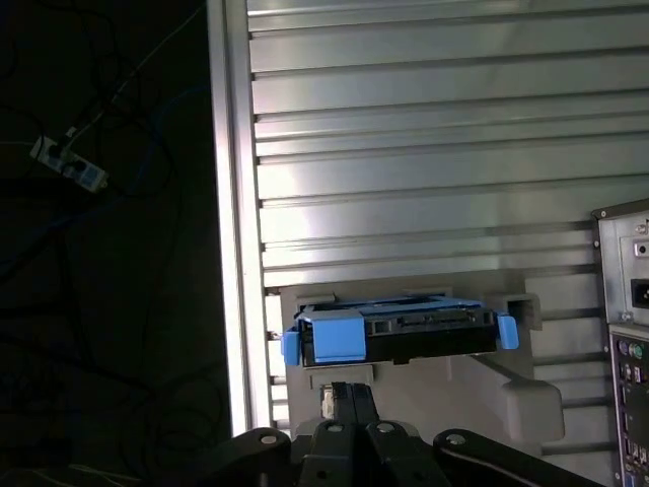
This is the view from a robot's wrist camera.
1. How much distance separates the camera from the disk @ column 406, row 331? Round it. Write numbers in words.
Twenty-one centimetres
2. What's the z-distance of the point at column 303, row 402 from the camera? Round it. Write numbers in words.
Thirty-five centimetres
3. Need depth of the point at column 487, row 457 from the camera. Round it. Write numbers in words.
Ten centimetres
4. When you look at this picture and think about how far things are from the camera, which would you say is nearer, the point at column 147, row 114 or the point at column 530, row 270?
The point at column 530, row 270
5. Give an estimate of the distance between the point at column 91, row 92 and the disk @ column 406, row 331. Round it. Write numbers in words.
One hundred thirty-six centimetres
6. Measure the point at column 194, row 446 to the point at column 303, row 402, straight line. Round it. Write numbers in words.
One hundred one centimetres
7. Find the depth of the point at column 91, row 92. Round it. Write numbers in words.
One hundred twenty-two centimetres
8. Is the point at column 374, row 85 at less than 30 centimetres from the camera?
No
